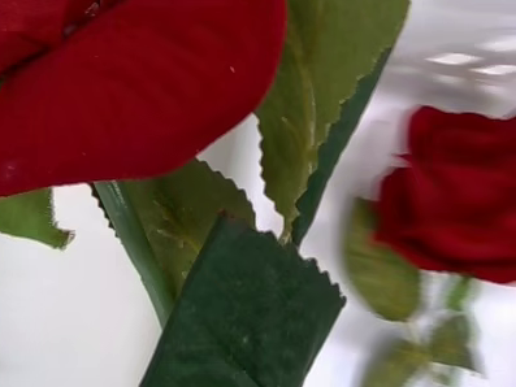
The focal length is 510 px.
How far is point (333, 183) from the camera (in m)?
0.27
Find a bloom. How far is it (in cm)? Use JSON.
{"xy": [456, 191], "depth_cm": 22.7}
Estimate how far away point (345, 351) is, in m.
0.29
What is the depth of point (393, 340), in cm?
28.7
